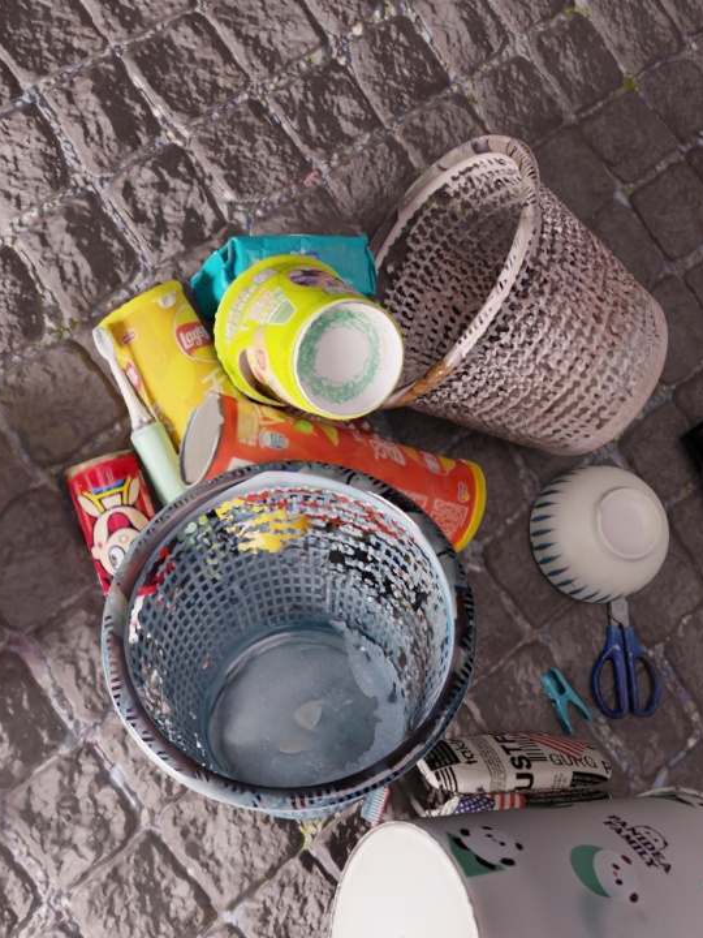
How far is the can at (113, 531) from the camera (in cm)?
86.4
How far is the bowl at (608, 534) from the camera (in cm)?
99.2
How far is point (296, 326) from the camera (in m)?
0.766
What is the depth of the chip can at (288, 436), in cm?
84.9
